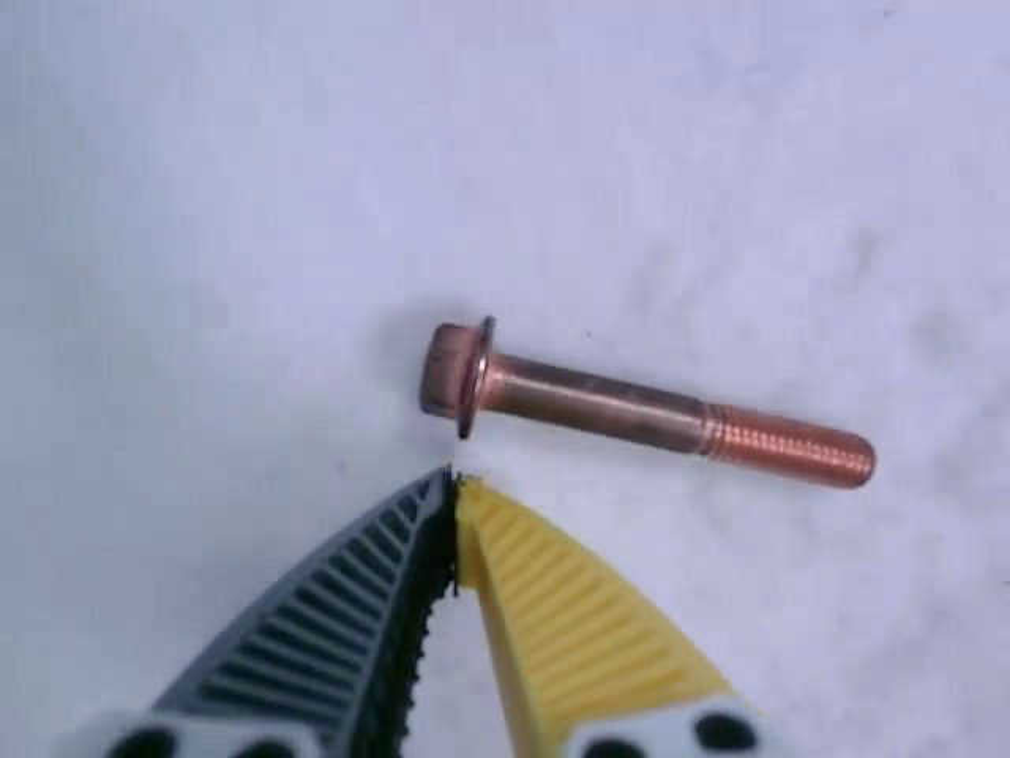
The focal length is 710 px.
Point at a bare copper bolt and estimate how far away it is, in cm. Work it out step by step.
Location: (632, 403)
Opposite edges: (423, 370), (817, 423)
Size in pixels = √((817 - 423)² + (423 - 370)²) = 398 px
True size ≈ 6.9 cm
Depth = focal length · true size / size in pixels = 710 · 6.9 / 398 = 12.3 cm
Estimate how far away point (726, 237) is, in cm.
11.9
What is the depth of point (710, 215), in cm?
11.8
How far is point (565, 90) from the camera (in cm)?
11.7
